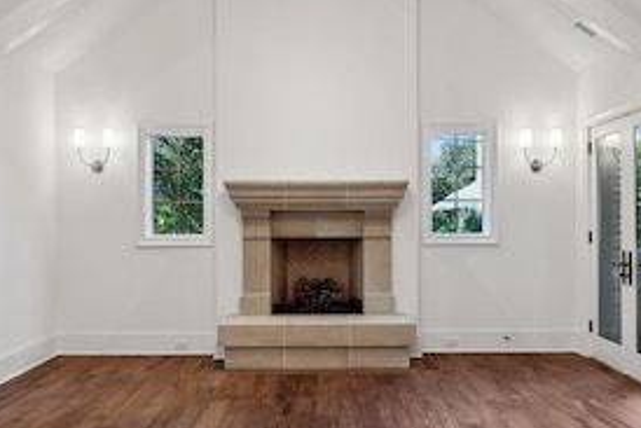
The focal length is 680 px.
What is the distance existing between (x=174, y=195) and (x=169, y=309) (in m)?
1.14

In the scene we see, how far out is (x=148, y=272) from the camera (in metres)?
6.70

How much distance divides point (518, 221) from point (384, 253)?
53.9 inches

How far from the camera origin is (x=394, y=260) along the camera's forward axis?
6616mm

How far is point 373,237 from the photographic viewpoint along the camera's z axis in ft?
21.6

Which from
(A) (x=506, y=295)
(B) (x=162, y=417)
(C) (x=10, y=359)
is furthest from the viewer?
(A) (x=506, y=295)

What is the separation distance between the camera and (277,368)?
6.02 metres

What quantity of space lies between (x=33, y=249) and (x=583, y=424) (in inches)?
188

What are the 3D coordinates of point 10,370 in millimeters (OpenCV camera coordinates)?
(-2580, 1309, 5677)

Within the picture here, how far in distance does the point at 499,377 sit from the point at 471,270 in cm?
135

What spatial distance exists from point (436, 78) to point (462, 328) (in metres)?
2.50

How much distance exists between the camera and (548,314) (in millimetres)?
6670

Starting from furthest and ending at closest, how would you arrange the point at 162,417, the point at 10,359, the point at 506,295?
1. the point at 506,295
2. the point at 10,359
3. the point at 162,417

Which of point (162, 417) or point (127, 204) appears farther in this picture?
point (127, 204)

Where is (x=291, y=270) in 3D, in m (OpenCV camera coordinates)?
(-0.29, 0.57, 6.90)

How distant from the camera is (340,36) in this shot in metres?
6.60

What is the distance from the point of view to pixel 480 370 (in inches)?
232

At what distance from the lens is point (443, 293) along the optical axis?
22.0 ft

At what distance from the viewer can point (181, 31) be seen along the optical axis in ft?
22.1

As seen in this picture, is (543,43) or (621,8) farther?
(543,43)

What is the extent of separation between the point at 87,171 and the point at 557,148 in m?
4.64

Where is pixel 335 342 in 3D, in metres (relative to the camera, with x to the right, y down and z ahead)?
(0.14, 1.14, 5.99)

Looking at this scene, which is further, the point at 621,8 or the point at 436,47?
the point at 436,47
